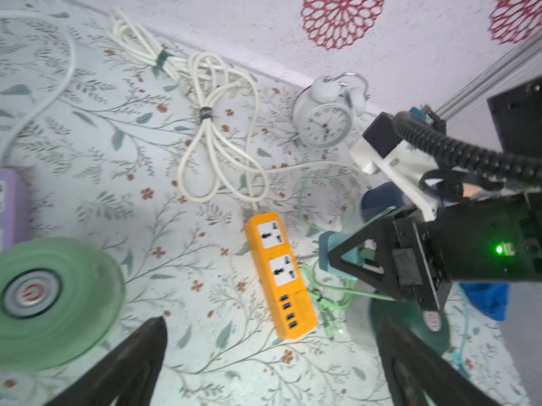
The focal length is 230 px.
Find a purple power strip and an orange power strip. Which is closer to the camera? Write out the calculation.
Purple power strip: pixel (7, 202), depth ≈ 23.0 cm
Orange power strip: pixel (283, 284), depth ≈ 30.4 cm
Compare the depths: 23.0 < 30.4
Answer: purple power strip
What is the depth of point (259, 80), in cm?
49.8
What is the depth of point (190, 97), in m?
0.38
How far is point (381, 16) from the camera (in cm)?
46.9
